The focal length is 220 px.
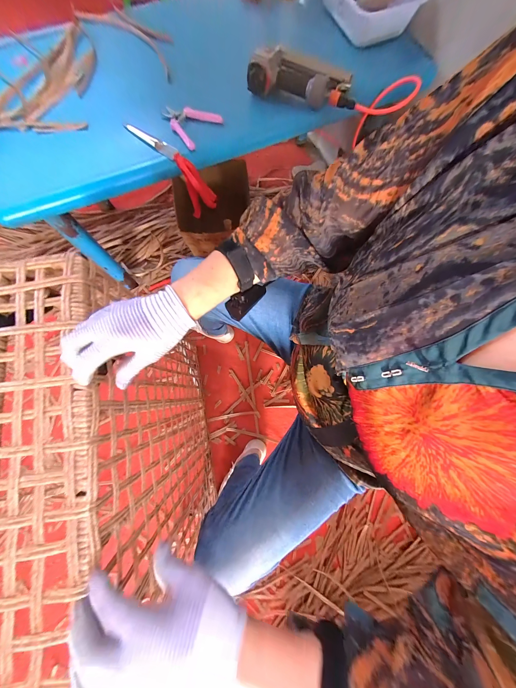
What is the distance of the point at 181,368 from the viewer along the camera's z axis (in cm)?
69.1

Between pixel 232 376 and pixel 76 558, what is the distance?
704mm

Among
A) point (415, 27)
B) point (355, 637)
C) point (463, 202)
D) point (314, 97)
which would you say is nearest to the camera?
point (463, 202)

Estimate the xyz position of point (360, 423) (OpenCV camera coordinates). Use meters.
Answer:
(0.116, 0.090, 0.245)

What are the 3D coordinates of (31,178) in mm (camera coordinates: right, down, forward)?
(-548, -400, 525)

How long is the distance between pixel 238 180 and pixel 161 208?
1.382 feet

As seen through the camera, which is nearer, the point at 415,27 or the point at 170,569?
the point at 170,569

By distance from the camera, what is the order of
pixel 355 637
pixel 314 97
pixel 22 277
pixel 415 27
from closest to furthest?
1. pixel 355 637
2. pixel 22 277
3. pixel 314 97
4. pixel 415 27

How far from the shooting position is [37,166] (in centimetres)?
53.1

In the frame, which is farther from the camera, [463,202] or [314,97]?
[314,97]

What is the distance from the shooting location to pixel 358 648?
0.21 meters

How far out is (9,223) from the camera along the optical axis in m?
0.51

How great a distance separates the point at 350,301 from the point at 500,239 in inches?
4.57

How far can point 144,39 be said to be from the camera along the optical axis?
1.963ft

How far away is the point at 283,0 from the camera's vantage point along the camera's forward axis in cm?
60.3

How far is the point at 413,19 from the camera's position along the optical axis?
56.3 cm

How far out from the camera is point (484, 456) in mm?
152

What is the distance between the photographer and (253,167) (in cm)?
110.2

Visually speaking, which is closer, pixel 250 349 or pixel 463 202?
pixel 463 202

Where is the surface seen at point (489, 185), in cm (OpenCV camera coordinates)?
(14.8, -10.2, 13.9)

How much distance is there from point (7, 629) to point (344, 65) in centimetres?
133.4

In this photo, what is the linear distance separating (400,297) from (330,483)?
38.4 centimetres

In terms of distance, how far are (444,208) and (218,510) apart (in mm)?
565
